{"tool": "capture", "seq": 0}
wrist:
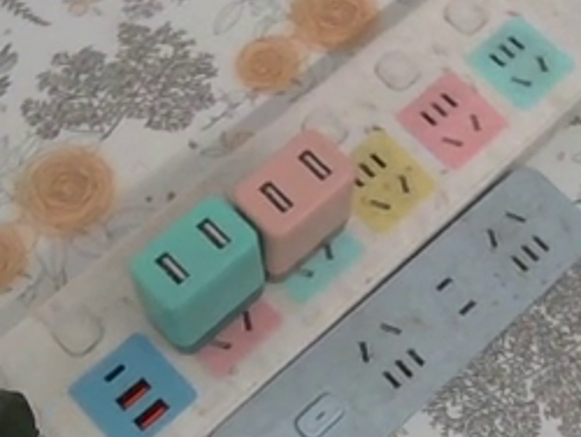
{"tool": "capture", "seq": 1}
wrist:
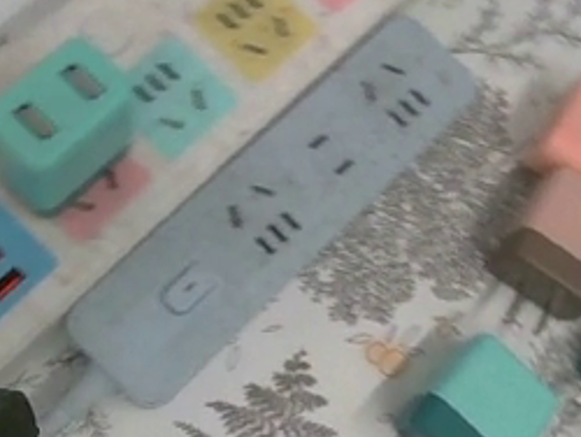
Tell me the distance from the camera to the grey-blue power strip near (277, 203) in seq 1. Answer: Approx. 316 mm
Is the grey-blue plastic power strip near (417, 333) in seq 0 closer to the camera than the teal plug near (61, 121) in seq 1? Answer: No
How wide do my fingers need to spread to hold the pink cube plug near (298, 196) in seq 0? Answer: Approx. 40 mm
